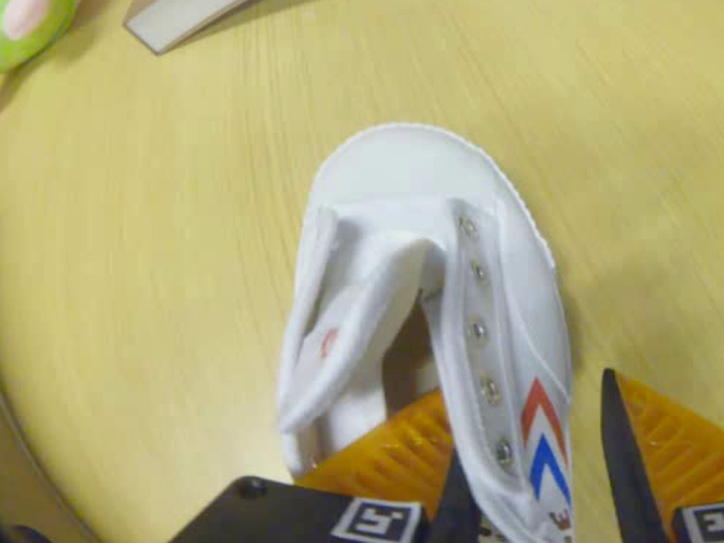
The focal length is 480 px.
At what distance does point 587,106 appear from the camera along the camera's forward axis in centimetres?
21.0

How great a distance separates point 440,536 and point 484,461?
0.099ft

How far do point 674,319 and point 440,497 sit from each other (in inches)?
5.62

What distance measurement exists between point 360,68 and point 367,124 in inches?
1.78

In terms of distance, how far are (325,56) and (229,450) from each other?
0.772ft

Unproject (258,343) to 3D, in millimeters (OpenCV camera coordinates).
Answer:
(-47, 36, 209)

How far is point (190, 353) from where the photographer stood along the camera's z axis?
215 millimetres

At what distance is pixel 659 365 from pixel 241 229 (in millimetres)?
198

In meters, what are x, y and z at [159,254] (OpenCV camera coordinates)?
(-0.107, -0.005, 0.236)

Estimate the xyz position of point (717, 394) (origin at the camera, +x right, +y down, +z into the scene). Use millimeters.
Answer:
(137, 66, 155)

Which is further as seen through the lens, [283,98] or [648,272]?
[283,98]

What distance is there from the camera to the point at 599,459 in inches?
6.29

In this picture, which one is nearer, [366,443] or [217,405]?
[366,443]

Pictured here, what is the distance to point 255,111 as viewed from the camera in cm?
25.1

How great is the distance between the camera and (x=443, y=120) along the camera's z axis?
0.737ft

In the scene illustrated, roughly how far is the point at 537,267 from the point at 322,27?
22.0cm

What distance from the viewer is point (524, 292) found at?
0.486 ft

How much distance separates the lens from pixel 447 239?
0.142m

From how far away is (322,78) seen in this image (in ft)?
0.816

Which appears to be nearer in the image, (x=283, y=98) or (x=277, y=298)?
(x=277, y=298)

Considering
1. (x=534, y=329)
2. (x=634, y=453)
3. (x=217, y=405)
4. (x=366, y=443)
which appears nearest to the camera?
(x=634, y=453)

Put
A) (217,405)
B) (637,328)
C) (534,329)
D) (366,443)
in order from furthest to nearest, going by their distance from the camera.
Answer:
1. (217,405)
2. (637,328)
3. (534,329)
4. (366,443)

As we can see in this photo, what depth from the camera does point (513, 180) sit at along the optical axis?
0.675 feet
